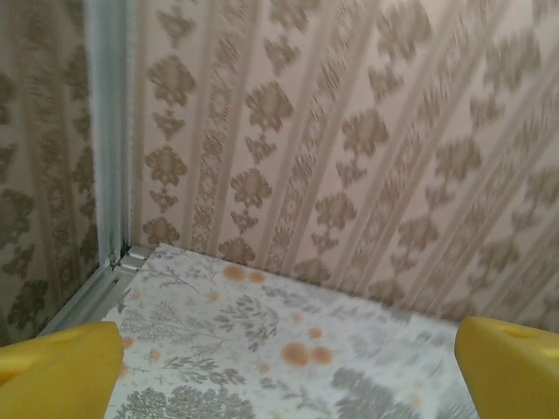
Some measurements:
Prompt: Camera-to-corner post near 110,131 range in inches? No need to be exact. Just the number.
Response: 19

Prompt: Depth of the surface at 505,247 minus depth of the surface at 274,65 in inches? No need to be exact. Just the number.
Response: 4

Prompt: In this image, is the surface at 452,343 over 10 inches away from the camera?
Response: yep

